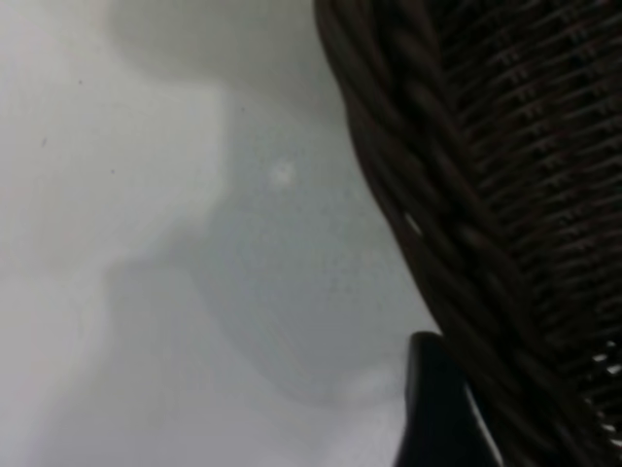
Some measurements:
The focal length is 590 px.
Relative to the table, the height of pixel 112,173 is 0.0 cm.
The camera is 19.8 cm above the table.
